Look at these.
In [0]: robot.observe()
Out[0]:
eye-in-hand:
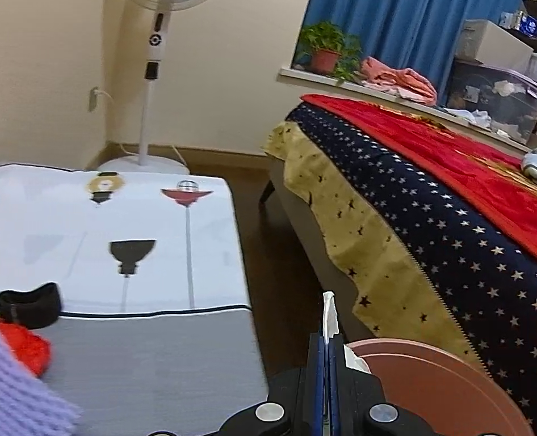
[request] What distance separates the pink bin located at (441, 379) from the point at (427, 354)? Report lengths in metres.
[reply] Approx. 0.036 meters.
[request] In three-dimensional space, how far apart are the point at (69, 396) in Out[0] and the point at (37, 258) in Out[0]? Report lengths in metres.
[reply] Approx. 0.190 meters.
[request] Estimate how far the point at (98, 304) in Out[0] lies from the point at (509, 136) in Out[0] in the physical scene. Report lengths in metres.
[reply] Approx. 2.382 meters.
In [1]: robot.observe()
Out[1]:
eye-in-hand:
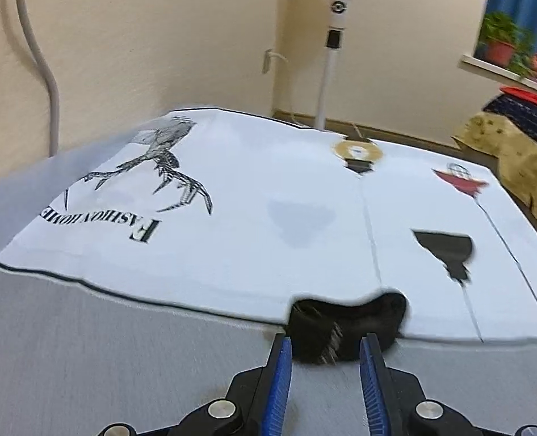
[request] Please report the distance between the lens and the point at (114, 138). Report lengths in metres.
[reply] Approx. 0.377 meters.
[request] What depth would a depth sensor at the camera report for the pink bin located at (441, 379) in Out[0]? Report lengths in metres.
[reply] Approx. 0.304 meters.
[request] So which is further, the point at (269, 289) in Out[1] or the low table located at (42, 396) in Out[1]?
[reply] The point at (269, 289) in Out[1].
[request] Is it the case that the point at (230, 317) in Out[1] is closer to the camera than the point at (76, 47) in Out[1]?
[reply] Yes.
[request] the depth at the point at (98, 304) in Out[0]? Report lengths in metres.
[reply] Approx. 0.294 meters.
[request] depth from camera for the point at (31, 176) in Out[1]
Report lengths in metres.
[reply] Approx. 0.246 meters.
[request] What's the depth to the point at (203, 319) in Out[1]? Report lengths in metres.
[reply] Approx. 0.188 meters.
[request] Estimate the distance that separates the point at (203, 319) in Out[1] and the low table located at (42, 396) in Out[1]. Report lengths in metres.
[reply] Approx. 0.102 meters.
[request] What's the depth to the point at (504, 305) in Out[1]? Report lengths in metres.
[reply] Approx. 0.203 meters.
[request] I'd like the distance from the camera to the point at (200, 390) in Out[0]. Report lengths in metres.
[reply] Approx. 0.231 meters.
